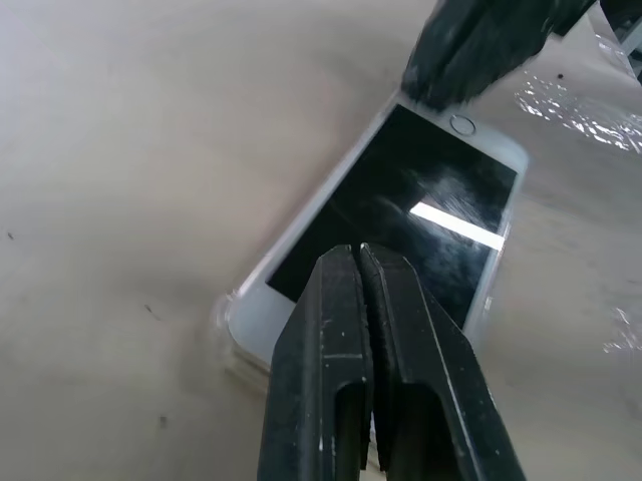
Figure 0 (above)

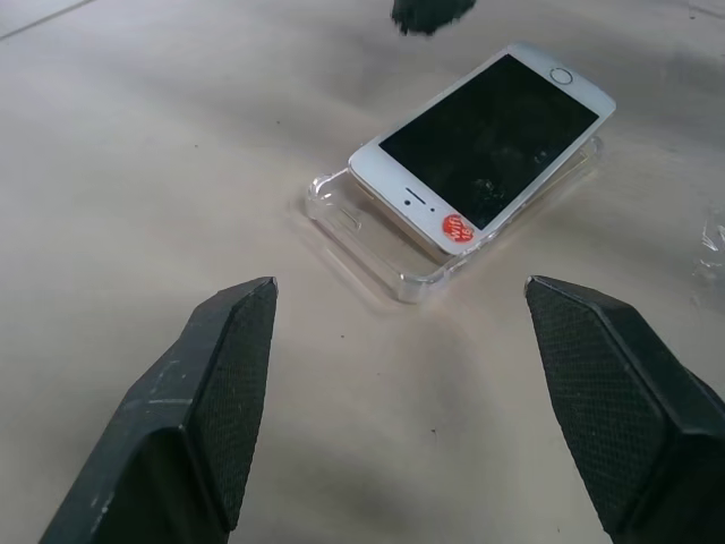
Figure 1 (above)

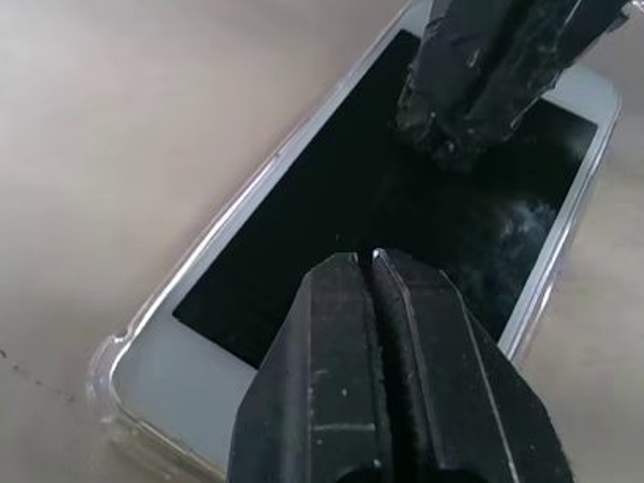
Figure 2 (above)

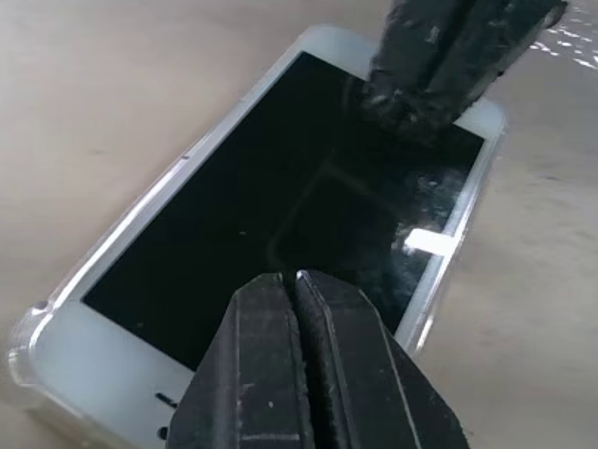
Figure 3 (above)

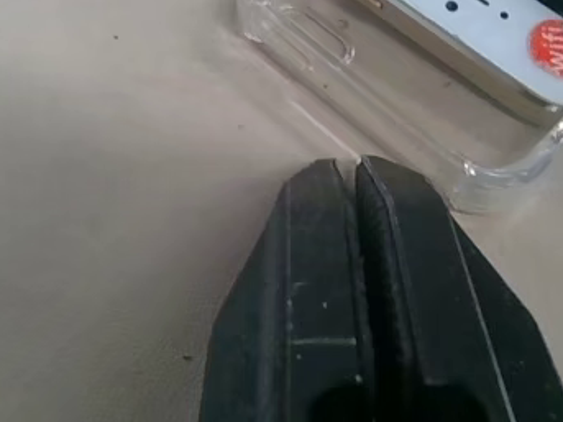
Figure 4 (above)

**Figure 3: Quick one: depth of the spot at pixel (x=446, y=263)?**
The spot at pixel (x=446, y=263) lies at roughly 131 mm from the camera.

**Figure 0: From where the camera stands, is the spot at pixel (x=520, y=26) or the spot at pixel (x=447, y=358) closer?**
In the comparison between the spot at pixel (x=520, y=26) and the spot at pixel (x=447, y=358), the closer to the camera is the spot at pixel (x=447, y=358).

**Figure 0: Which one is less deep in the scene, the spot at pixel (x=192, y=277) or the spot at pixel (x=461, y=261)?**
The nearer to the camera, of the spot at pixel (x=192, y=277) and the spot at pixel (x=461, y=261), is the spot at pixel (x=192, y=277).

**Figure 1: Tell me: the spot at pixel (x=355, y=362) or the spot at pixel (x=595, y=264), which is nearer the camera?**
Between the spot at pixel (x=595, y=264) and the spot at pixel (x=355, y=362), the nearer to the camera turns out to be the spot at pixel (x=355, y=362).

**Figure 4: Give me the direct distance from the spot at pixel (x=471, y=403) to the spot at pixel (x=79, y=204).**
The distance from the spot at pixel (x=471, y=403) to the spot at pixel (x=79, y=204) is 66 mm.

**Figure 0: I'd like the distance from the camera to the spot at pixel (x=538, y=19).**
The spot at pixel (x=538, y=19) appears at a camera distance of 130 mm.

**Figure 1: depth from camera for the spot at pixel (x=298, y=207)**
Relative to the camera, the spot at pixel (x=298, y=207) sits at a depth of 157 mm.

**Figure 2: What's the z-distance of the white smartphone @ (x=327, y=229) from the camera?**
Relative to the camera, the white smartphone @ (x=327, y=229) sits at a depth of 121 mm.

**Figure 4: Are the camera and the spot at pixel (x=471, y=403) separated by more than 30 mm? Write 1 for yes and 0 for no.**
1

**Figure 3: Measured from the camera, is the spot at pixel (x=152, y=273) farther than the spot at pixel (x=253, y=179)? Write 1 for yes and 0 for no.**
0

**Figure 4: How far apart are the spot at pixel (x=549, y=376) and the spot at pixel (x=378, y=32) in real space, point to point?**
The spot at pixel (x=549, y=376) and the spot at pixel (x=378, y=32) sit about 70 mm from each other.

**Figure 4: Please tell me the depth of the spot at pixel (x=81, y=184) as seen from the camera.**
The camera sees the spot at pixel (x=81, y=184) at a depth of 101 mm.

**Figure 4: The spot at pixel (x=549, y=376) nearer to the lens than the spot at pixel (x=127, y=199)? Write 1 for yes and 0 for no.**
1

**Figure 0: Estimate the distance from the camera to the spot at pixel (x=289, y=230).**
The spot at pixel (x=289, y=230) appears at a camera distance of 115 mm.

